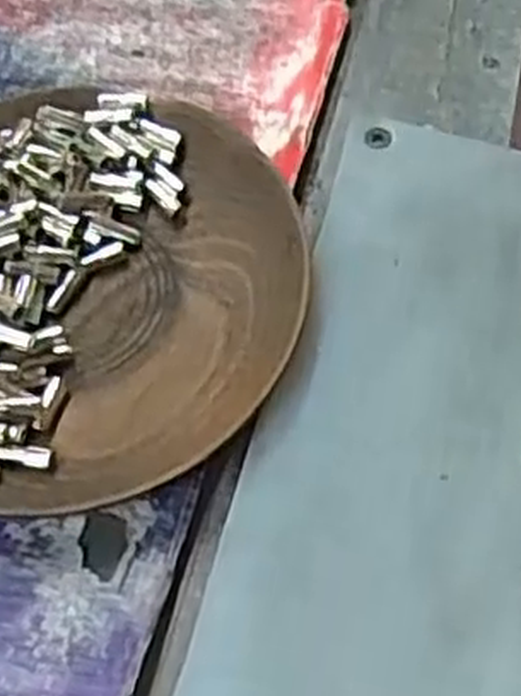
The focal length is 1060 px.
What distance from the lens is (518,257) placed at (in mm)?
278

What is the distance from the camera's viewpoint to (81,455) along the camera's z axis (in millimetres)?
255

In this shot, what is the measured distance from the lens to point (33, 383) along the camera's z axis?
26.1 centimetres

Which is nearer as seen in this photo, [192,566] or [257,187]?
[192,566]

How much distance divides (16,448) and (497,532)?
0.366 feet

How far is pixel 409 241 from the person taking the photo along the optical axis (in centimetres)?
27.9

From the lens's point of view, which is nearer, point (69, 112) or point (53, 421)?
point (53, 421)

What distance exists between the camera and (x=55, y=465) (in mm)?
252

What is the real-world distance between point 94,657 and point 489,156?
0.536 feet

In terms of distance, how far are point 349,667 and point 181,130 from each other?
0.143 meters

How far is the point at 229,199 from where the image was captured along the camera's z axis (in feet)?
0.922

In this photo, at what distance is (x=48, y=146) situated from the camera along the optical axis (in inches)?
11.25

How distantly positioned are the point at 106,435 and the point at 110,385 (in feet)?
0.045

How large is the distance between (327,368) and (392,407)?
18 mm

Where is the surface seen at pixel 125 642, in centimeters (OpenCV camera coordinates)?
(-2.8, 6.2, 24.1)

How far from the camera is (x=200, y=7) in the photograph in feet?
1.064

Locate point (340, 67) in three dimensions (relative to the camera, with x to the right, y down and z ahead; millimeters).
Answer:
(25, -86, 317)

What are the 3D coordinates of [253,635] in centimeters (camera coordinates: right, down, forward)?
(-0.1, 6.0, 23.7)

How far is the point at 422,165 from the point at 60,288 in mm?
103

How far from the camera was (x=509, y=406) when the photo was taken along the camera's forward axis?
10.20 inches
